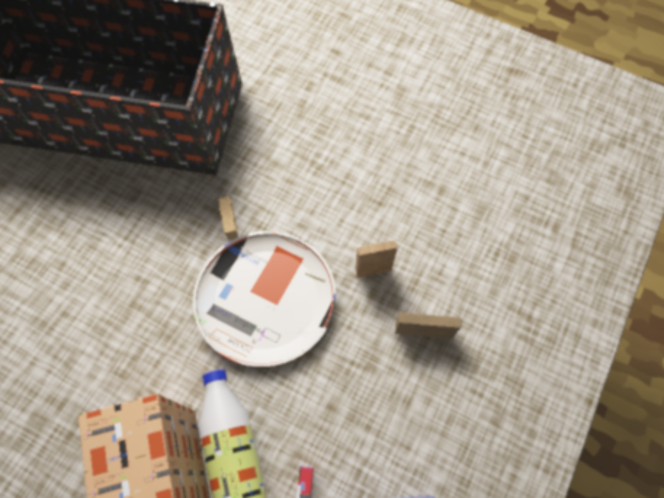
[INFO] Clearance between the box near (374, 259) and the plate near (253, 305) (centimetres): 3.5
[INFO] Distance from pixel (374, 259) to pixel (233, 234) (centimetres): 21.1
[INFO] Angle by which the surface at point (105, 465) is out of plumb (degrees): 90
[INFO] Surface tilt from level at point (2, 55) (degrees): 90
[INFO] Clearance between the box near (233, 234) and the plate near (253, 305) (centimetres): 0.8
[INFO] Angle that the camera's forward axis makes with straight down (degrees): 23
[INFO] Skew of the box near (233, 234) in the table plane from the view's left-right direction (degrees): 77
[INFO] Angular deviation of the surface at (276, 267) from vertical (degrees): 90
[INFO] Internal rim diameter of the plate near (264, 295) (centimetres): 18.7
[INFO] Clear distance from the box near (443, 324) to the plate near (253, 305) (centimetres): 8.6
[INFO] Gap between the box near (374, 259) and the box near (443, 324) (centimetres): 7.7
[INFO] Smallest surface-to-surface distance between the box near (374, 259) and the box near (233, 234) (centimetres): 17.6
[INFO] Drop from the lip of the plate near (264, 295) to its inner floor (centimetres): 1.5
